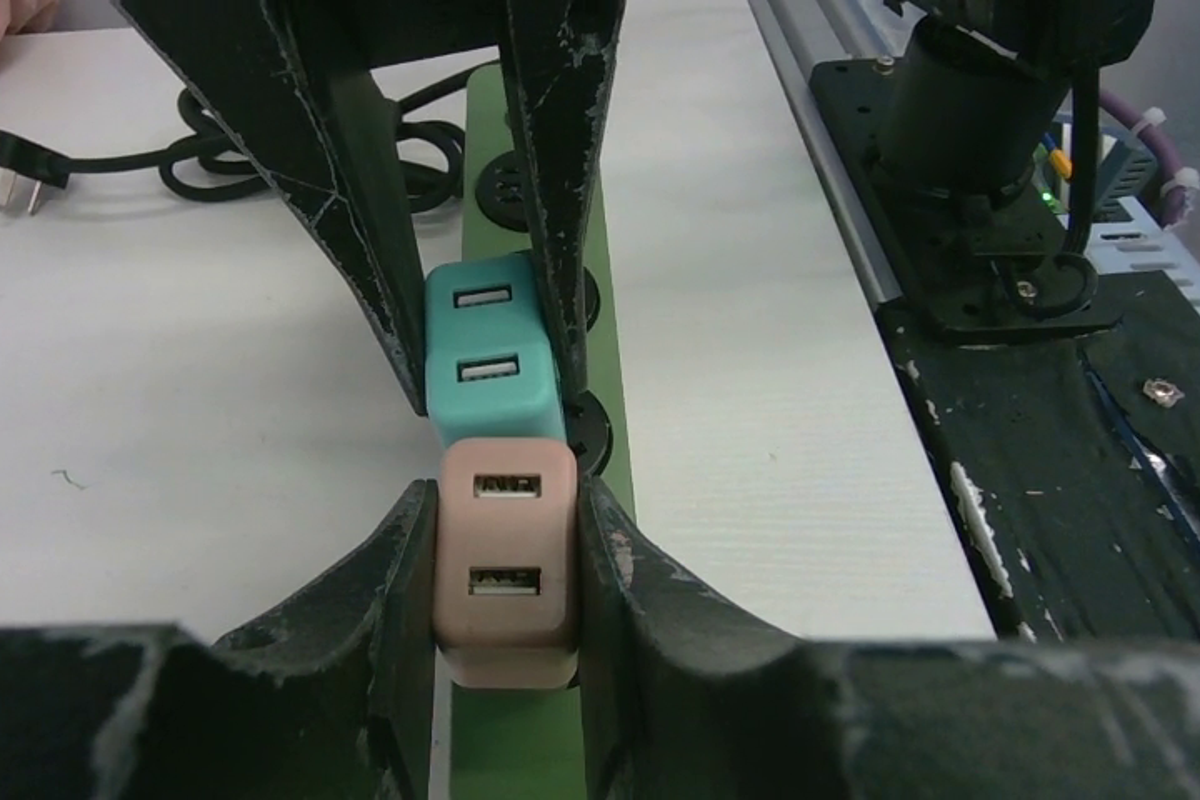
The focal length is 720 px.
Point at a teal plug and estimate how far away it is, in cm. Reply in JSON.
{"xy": [490, 370], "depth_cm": 14.0}
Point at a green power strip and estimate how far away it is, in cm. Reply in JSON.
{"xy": [535, 725], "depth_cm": 15.4}
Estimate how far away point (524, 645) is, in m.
0.118
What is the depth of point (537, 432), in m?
0.141
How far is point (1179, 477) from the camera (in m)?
0.228
